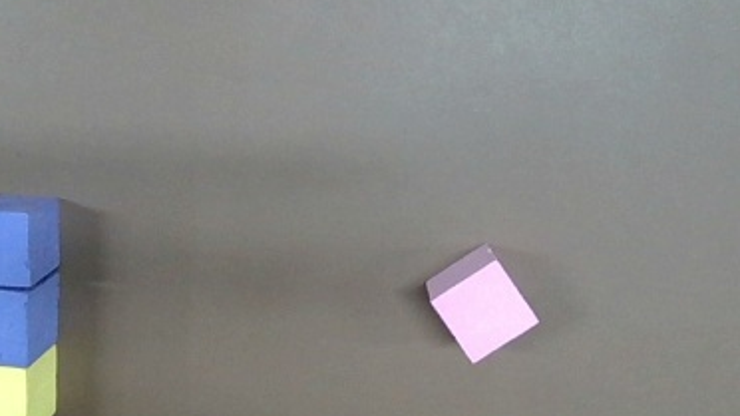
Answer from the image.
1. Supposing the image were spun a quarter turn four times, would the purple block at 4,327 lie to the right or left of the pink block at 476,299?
Left
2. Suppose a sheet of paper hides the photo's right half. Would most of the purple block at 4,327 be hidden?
No
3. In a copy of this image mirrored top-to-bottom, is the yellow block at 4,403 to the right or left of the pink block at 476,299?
Left
